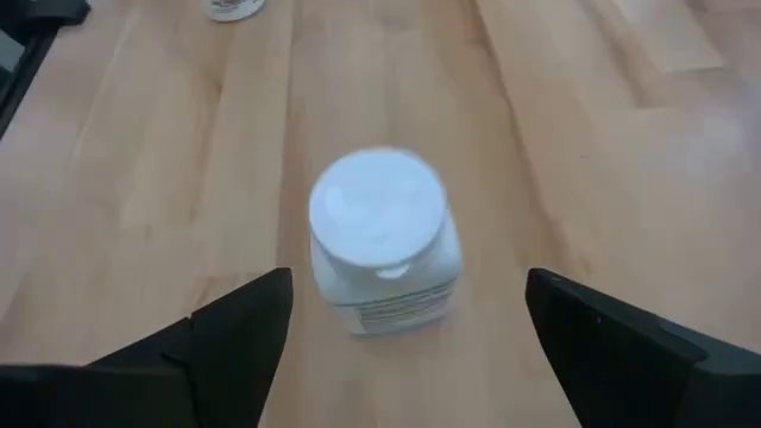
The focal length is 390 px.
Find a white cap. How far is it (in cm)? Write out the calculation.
Pixel: (378, 196)
Endpoints: (309, 207), (445, 207)
Apparent size = 445 - 309 = 136 px
Actual size ≈ 3.8 cm
Depth = focal length × actual size / apparent size = 390 × 3.8 / 136 = 10.9 cm
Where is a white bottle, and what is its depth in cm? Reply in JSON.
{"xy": [387, 259], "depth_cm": 10.0}
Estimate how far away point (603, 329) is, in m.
0.076
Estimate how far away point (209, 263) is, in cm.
19.6
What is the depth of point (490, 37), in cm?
26.3
